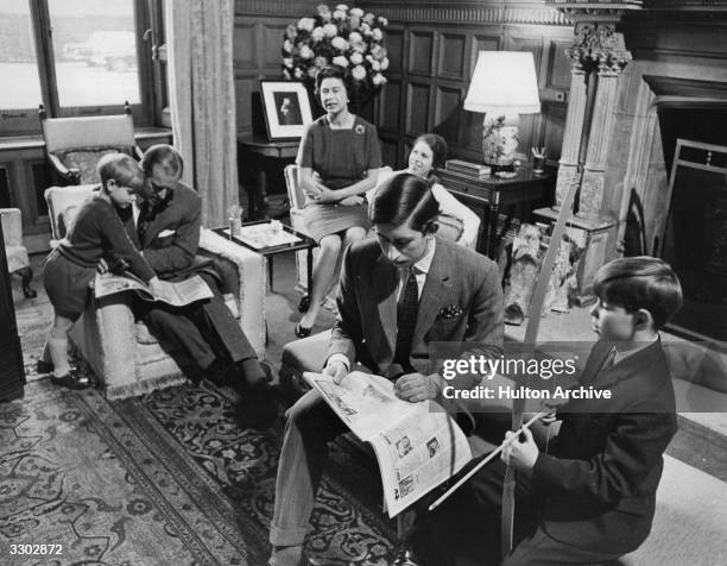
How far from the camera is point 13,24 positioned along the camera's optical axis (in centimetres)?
443

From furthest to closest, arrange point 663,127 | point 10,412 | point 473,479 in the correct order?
point 663,127 > point 10,412 > point 473,479

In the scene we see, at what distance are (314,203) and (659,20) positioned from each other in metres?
1.97

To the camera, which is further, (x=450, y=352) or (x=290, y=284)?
(x=290, y=284)

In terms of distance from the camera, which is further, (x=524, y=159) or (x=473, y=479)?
(x=524, y=159)

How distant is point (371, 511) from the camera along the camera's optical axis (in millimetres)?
2266

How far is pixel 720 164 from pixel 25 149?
4003mm

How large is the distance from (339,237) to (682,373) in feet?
5.67

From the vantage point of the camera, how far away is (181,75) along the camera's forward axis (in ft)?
15.4

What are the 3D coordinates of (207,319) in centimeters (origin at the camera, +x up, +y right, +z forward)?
(-15, -64, 290)

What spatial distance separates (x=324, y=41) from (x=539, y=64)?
1.64 metres

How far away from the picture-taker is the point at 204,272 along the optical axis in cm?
302

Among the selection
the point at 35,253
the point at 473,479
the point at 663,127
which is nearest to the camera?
the point at 473,479

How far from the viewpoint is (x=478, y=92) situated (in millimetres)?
3994

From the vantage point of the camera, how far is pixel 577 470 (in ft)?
4.79

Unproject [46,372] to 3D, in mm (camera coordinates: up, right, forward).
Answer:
(-391, -1379, 3078)

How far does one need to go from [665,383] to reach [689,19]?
102 inches

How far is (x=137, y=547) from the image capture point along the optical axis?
82.0 inches

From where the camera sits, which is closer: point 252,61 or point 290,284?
point 290,284

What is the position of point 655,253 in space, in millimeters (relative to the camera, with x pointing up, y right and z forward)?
(168, 1686, 4086)

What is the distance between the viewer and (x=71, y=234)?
9.20 feet

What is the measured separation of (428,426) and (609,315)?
560 millimetres

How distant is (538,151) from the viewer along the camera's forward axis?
435cm
